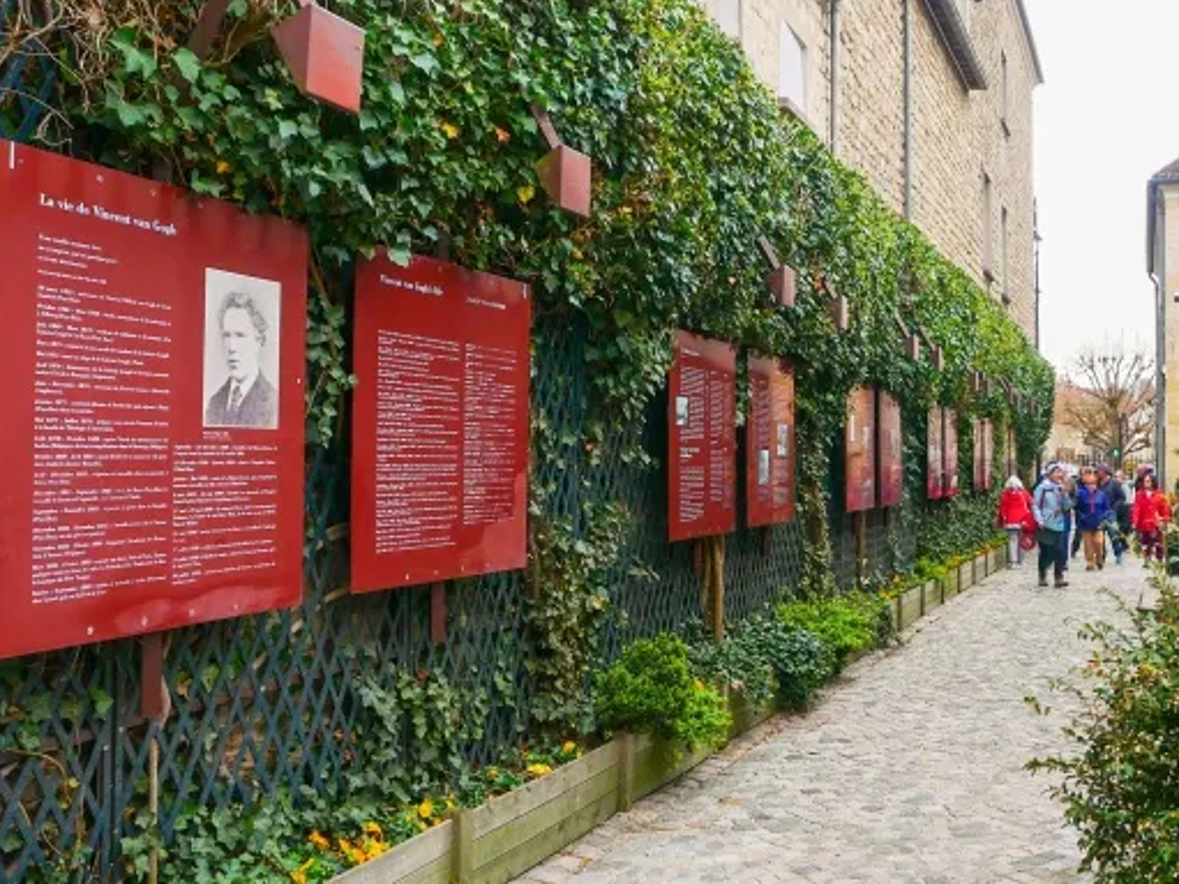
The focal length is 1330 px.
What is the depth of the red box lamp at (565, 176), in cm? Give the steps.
Opposite edges: (565, 145), (565, 211)
Actual span ≈ 26.7 cm
Apparent span = 211 − 145 = 66 px
Depth = focal length × actual span / apparent span = 1330 × 26.7 / 66 = 538.0 cm
